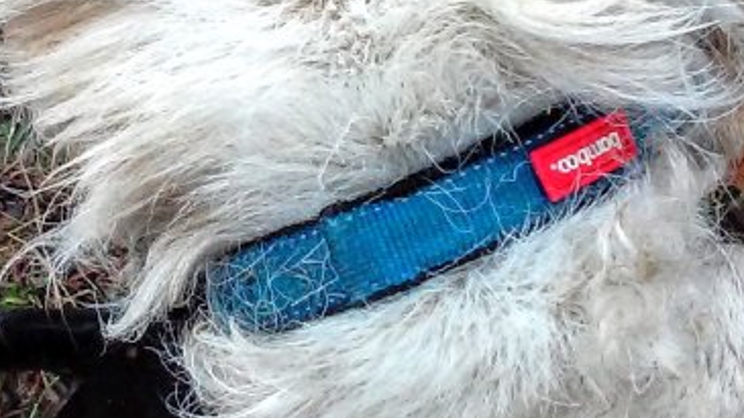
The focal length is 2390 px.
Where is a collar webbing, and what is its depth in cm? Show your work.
Position in the image: (429, 221)
Edges: (213, 310), (653, 127)
Size in the image = sqrt((653 - 213)**2 + (310 - 127)**2) = 477 px
True size ~ 14.2 cm
Distance = focal length * true size / size in the image = 2390 * 14.2 / 477 = 71.1 cm
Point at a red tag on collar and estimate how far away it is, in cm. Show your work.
Position in the image: (583, 155)
Edges: (539, 180), (630, 129)
Size in the image = sqrt((630 - 539)**2 + (180 - 129)**2) = 104 px
True size ~ 3.2 cm
Distance = focal length * true size / size in the image = 2390 * 3.2 / 104 = 73.5 cm
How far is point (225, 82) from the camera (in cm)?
70.5
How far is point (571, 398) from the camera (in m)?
0.710
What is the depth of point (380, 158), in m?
0.709
